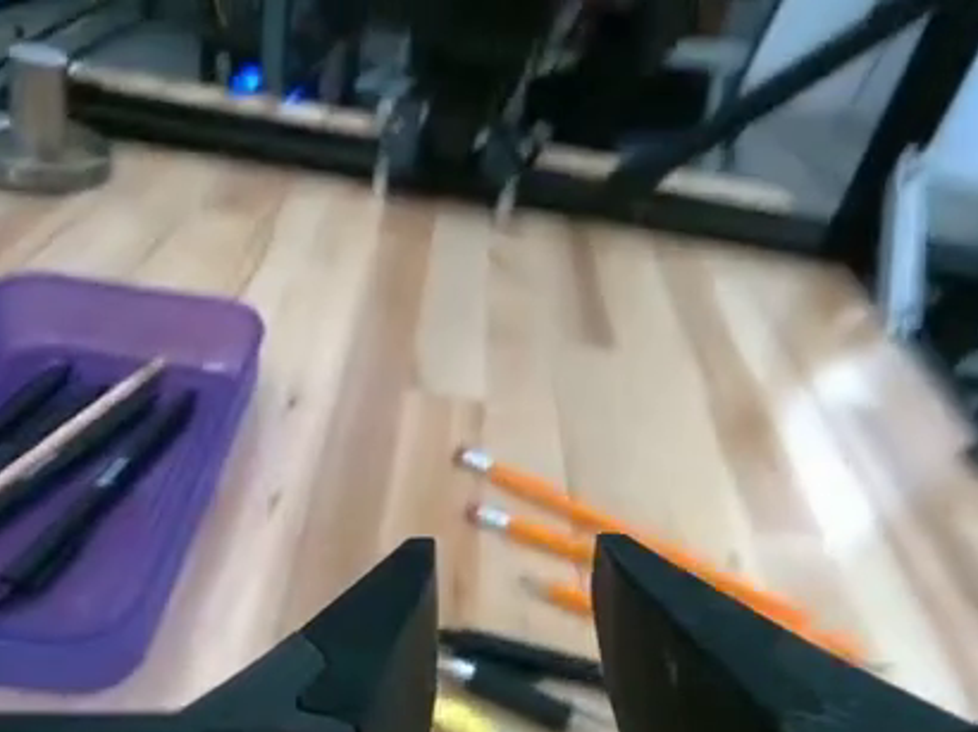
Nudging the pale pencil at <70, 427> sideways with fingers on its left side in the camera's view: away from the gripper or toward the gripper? Toward the gripper
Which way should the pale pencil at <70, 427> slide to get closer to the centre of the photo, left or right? Right
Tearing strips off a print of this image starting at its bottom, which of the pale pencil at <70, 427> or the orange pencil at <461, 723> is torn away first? The orange pencil
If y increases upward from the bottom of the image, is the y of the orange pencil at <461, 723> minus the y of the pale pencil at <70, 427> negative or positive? Negative
